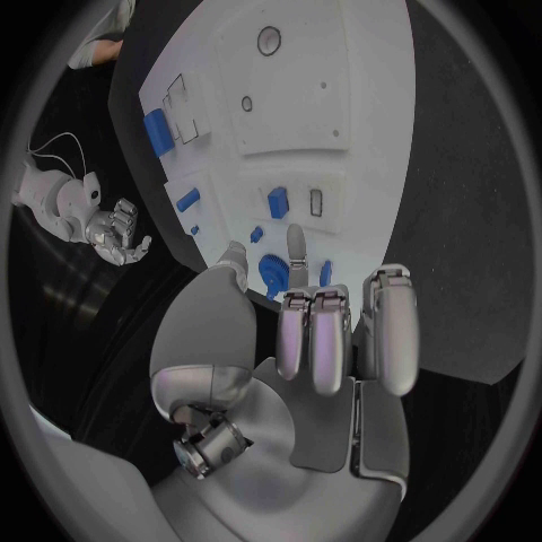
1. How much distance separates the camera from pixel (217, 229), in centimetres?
24.6 centimetres
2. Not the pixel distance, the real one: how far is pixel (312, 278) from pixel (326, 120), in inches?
6.5 inches
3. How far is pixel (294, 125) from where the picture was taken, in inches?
4.1 inches
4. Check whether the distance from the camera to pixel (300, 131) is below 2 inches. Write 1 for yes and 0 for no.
0
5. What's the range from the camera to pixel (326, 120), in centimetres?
8.9 centimetres
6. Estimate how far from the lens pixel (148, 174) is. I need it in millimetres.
278 millimetres
